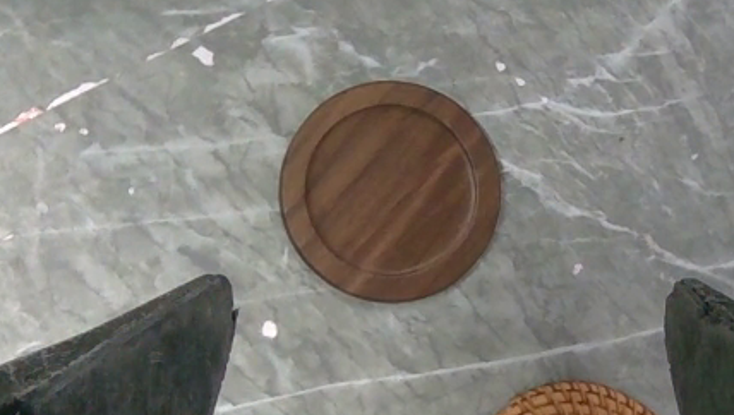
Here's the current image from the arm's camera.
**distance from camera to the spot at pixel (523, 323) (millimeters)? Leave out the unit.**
312

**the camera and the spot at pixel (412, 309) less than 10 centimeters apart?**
no

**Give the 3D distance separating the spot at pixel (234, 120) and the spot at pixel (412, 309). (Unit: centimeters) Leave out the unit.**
10.5

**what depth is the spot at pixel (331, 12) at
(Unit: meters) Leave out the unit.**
0.313

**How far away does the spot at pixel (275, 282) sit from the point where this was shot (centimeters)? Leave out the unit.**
30.7

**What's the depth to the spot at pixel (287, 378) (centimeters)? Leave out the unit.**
30.5

